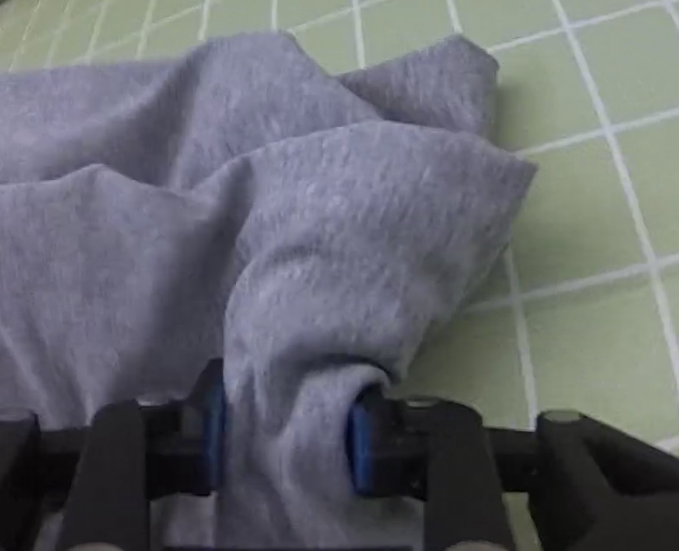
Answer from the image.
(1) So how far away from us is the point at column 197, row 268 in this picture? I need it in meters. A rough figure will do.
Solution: 0.15 meters from the camera.
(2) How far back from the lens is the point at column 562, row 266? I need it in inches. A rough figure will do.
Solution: About 7 inches from the camera.
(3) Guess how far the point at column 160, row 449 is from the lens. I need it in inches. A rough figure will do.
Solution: The point at column 160, row 449 sits about 3 inches away.
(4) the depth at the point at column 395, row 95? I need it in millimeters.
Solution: It's roughly 175 millimeters from the lens.
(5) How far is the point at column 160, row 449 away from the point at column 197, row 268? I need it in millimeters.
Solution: Close to 68 millimeters.
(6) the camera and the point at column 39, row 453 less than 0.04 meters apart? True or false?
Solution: false
